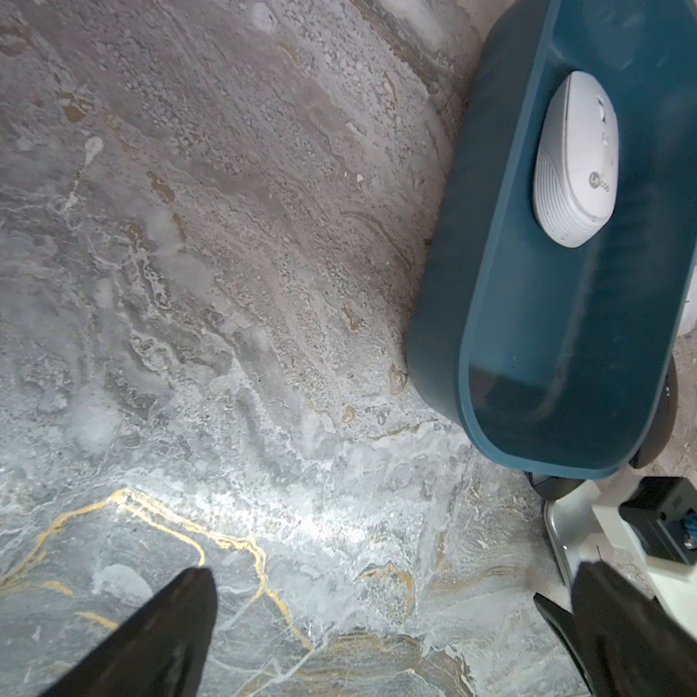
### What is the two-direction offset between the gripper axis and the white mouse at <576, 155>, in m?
right: 0.103 meters; up: 0.083 meters

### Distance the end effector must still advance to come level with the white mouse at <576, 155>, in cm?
around 18.2 centimeters

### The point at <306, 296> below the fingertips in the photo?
no

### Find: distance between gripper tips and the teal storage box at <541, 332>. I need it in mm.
around 207 millimeters

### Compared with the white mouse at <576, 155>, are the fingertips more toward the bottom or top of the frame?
bottom

